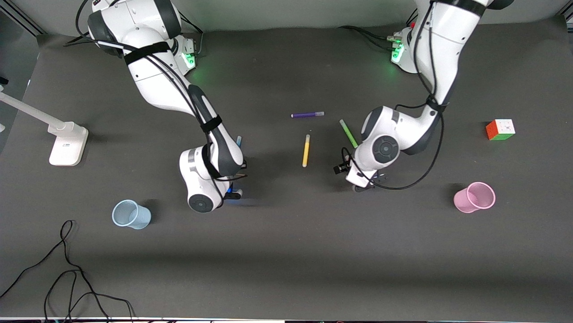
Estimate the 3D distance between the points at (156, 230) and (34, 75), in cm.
96.8
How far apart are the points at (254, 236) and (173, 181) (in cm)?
37.3
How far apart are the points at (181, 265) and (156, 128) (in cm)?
55.4
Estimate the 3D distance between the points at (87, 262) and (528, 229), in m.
1.509
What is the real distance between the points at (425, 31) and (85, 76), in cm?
136.9
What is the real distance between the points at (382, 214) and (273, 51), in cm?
81.9
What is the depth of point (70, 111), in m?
1.239
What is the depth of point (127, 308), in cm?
95.7
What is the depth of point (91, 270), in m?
1.002
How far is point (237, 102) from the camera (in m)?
1.218
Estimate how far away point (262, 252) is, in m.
1.002
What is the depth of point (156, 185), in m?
1.102
